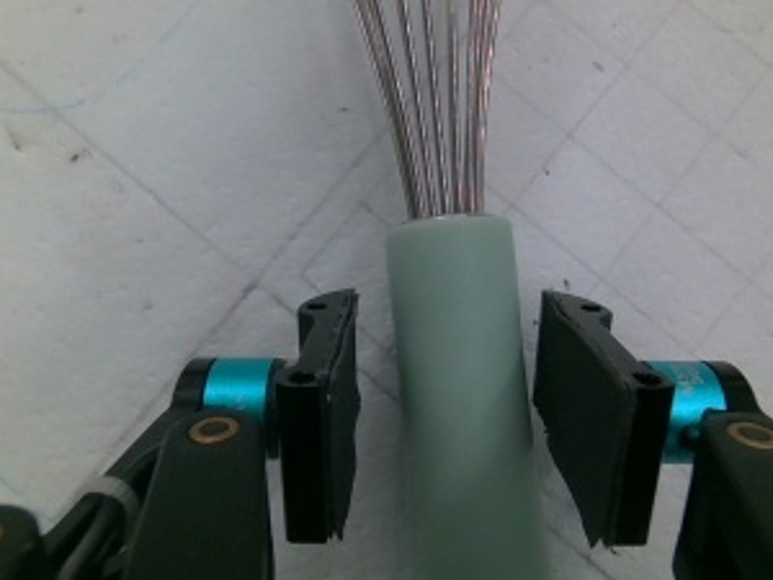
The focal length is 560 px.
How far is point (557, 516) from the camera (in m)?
0.111
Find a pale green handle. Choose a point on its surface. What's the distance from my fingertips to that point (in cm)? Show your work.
Where the fingertips would meet: pixel (442, 346), depth ~ 11.4 cm
Pale green handle: pixel (480, 545), depth ~ 7.7 cm
Forward = object depth - fingertip depth = 7.7 - 11.4 = -3.7 cm
Right of the fingertips ~ 0.2 cm
Down from the fingertips ~ 2.5 cm
Total distance = sqrt(forward**2 + right**2 + down**2) = sqrt((-3.7)**2 + 0.2**2 + 2.5**2) = 4.5 cm
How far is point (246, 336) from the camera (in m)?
0.115
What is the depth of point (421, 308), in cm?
8.0
